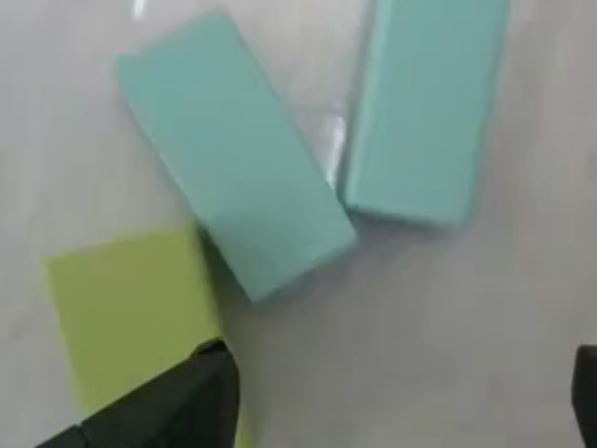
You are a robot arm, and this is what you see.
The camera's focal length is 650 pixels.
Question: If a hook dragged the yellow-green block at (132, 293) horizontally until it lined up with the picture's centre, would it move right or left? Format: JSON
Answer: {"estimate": "right"}

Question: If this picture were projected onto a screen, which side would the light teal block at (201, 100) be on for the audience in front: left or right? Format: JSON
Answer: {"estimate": "left"}

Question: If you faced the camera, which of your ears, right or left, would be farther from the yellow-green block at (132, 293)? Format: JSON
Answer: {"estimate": "left"}

